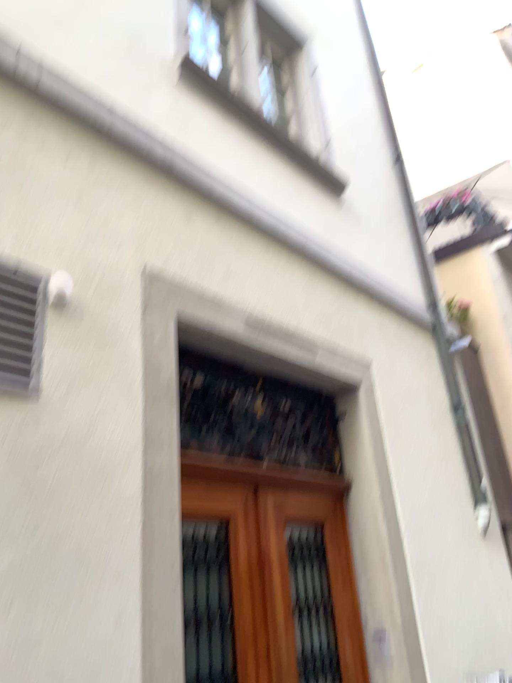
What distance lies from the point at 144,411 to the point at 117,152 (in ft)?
4.25

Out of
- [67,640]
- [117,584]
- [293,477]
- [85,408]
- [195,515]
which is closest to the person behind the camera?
[67,640]

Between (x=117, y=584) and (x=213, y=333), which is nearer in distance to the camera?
(x=117, y=584)

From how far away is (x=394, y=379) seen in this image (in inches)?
171

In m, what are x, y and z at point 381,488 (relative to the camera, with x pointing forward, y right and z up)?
(3.59, 0.78, -0.93)

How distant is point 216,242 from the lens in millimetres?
3166

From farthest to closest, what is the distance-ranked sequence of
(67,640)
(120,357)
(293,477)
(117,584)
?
(293,477)
(120,357)
(117,584)
(67,640)

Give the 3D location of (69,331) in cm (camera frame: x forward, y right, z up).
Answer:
(221, -73, 3)

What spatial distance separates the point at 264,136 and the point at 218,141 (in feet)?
2.20

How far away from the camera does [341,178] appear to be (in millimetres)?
4789

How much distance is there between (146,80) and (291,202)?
1.26m

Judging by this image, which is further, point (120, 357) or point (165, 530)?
point (120, 357)

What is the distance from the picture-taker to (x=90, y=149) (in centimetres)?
265

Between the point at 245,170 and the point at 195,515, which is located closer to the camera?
the point at 195,515

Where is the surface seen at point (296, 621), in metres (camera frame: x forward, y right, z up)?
(3.10, 0.21, -1.53)

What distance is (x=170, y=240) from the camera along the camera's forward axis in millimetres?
2869

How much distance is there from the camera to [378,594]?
3.31m

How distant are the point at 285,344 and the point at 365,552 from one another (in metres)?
1.35

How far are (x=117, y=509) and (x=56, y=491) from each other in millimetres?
261

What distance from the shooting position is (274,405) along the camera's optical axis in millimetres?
3449

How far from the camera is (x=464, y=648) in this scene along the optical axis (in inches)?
148

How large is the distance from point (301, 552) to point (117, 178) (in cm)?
227

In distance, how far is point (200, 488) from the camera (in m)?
2.82
